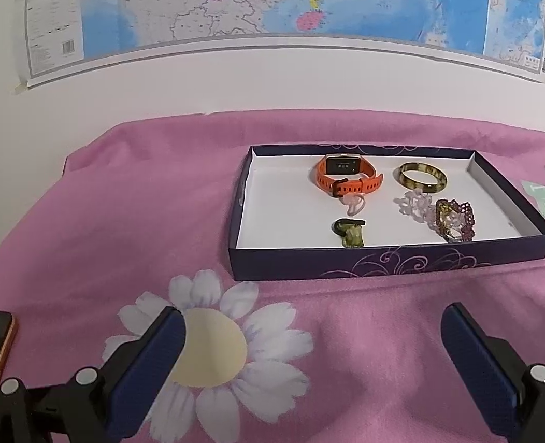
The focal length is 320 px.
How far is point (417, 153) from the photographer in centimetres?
36.6

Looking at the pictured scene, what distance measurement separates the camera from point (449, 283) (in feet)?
0.727

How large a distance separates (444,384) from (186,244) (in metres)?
0.231

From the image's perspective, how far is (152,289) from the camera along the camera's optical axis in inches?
9.21

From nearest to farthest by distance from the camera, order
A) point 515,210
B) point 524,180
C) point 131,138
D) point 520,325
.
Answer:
point 520,325 < point 515,210 < point 524,180 < point 131,138

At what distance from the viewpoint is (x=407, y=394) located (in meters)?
0.155

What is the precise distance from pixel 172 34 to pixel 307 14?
19.4 cm

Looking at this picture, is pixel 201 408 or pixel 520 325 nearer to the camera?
pixel 201 408

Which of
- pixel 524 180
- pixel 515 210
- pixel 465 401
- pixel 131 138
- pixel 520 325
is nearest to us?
pixel 465 401

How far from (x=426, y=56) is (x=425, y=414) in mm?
455

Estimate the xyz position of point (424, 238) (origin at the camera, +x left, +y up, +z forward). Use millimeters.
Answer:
(-138, -16, 268)

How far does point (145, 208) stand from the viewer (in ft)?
1.075

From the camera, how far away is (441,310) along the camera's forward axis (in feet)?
0.664

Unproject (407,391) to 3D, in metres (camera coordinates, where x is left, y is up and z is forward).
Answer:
(-0.076, -0.102, 0.156)

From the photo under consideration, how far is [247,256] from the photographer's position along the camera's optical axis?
0.741 feet

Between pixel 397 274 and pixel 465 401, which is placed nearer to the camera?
pixel 465 401

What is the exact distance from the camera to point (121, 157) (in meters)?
0.453

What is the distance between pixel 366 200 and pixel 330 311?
0.147 meters

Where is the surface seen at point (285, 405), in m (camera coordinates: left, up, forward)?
(-0.005, -0.103, 0.158)

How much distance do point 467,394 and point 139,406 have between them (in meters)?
0.179

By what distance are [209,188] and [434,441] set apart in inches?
12.43

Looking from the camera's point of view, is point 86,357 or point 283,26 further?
point 283,26

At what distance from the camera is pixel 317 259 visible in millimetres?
224
